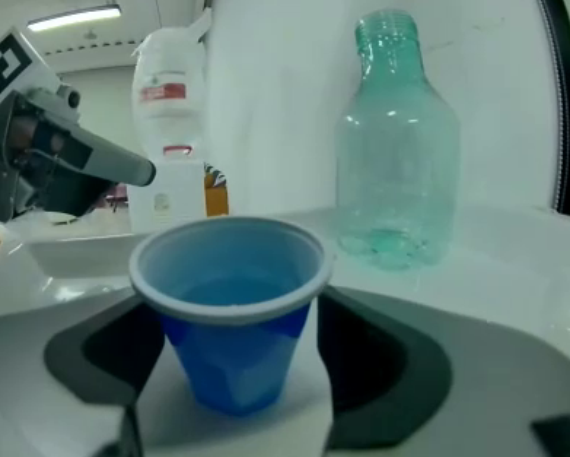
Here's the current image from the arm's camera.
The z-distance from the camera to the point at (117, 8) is 1.184 m.
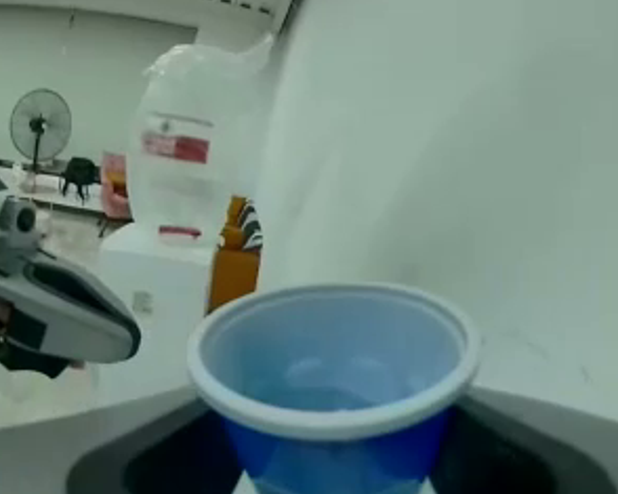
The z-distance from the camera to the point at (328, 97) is 0.981 m.
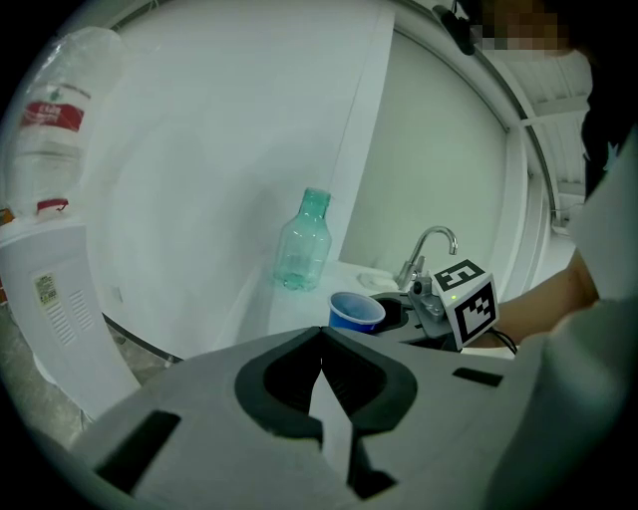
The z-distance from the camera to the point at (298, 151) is 0.412 m.
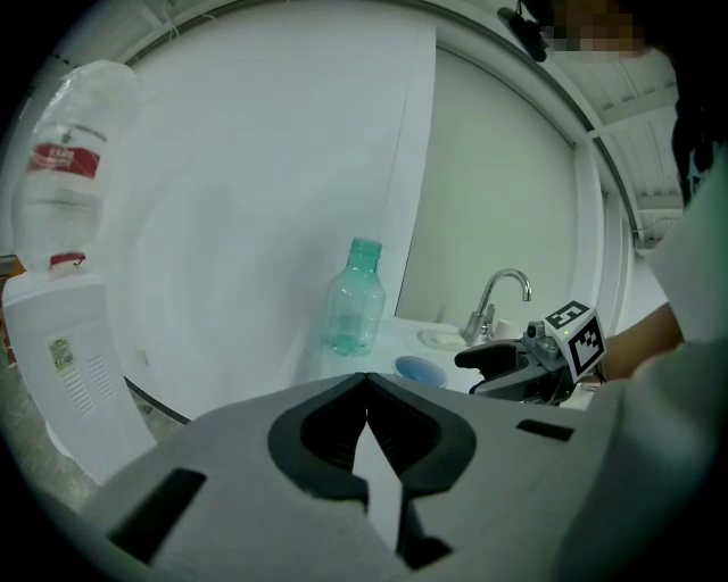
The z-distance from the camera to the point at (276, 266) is 0.451 m.
